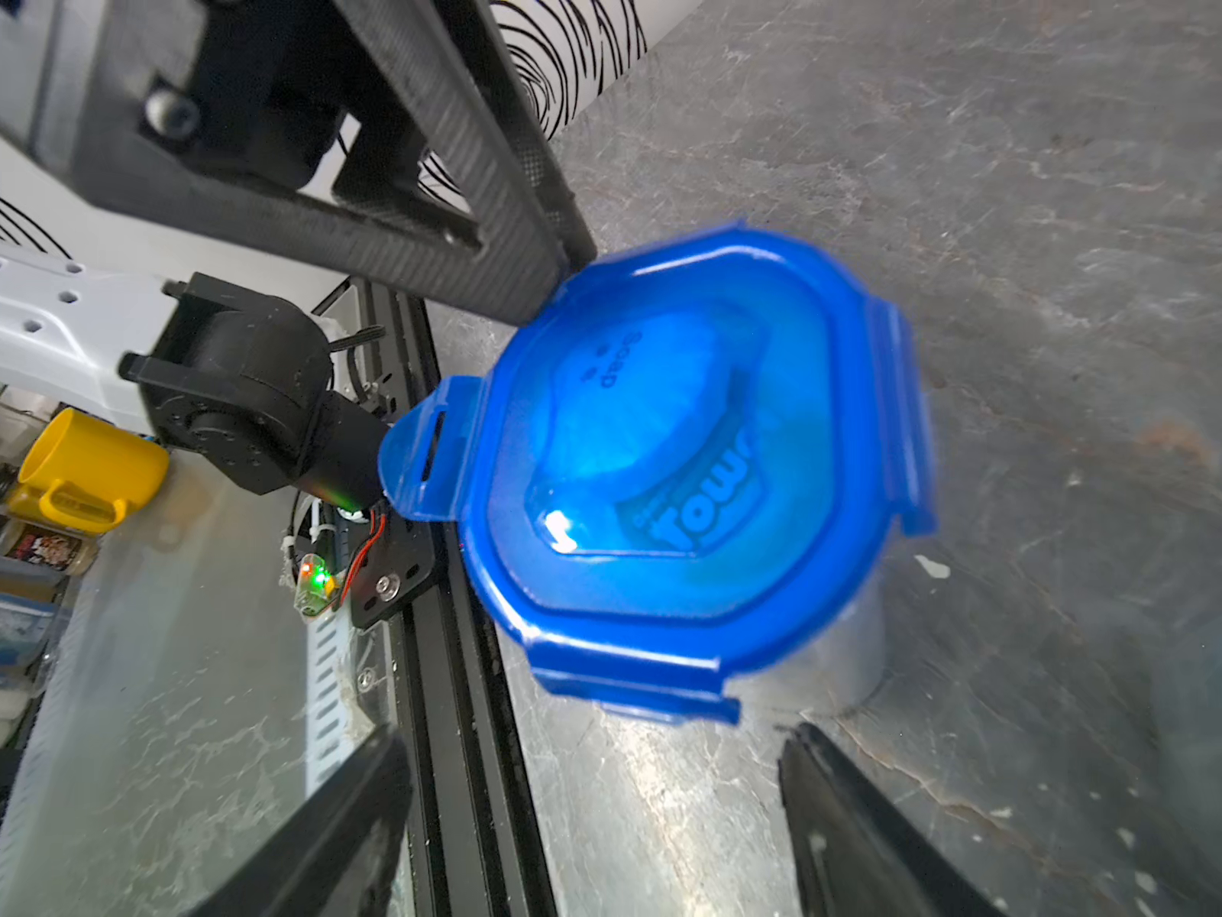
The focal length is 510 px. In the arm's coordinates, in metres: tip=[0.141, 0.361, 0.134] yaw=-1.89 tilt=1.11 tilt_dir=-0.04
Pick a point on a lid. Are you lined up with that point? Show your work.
Lid: pixel (676, 469)
Where the gripper would land if lowered vertically: (767, 781)
Offset right in the picture ≈ 0.027 m (measured in the arm's xy plane; from this camera angle, the point appears left of the landing spot)
Offset up in the picture ≈ 0.037 m
Picture right, in the arm's axes = (cos(yaw), sin(yaw)) = (cos(-1.89), sin(-1.89)) = (-0.314, -0.949)
Picture up, in the arm's axes = (-sin(yaw), cos(yaw)) = (0.949, -0.314)
Move = offset right × picture right + offset up × picture up = 0.027 × (-0.314, -0.949) + 0.037 × (0.949, -0.314) = (0.027, -0.037) m
Goal = tip + move = (0.141, 0.361) + (0.027, -0.037) = (0.168, 0.324) m
Length of the move = √(0.027² + (-0.037)²) = 0.046 m
Lined up (within 0.02 m)? 0.046 ≥ 0.02, so no
